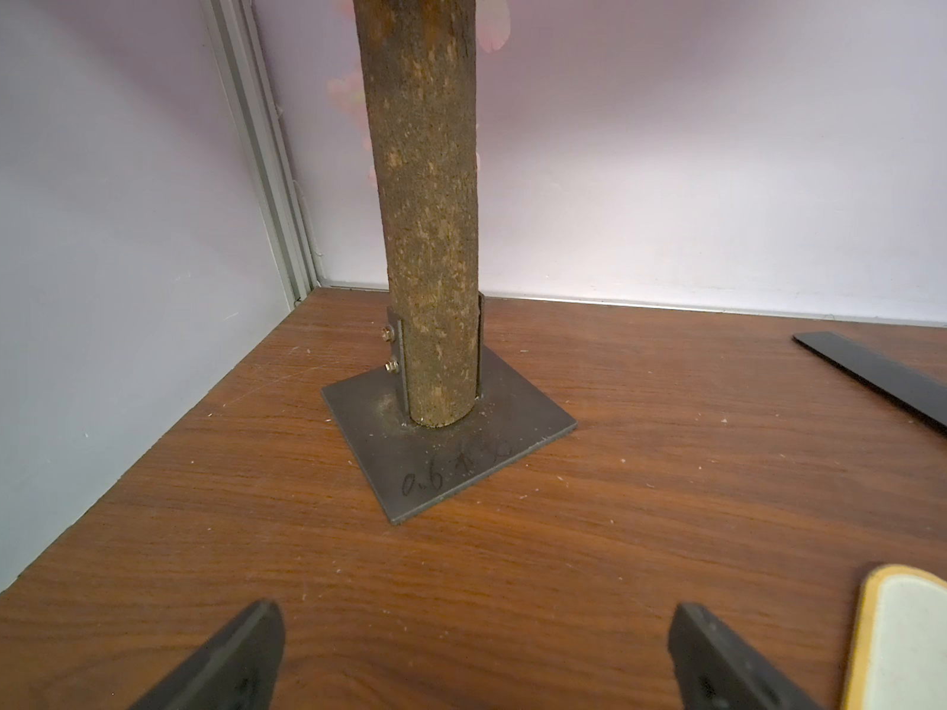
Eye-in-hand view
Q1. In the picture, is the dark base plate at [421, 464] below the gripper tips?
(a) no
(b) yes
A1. a

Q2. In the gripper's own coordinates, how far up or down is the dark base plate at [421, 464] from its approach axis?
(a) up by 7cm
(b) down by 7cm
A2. b

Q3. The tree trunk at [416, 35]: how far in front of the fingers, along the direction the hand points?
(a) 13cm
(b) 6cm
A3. a

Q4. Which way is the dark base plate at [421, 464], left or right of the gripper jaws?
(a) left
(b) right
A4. a

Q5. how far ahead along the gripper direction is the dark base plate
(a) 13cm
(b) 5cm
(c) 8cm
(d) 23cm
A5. a

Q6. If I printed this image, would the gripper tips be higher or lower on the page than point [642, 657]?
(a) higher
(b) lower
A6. a

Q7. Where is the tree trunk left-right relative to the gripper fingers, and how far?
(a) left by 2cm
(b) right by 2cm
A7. a

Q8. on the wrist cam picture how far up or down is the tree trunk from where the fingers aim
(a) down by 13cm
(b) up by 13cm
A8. b

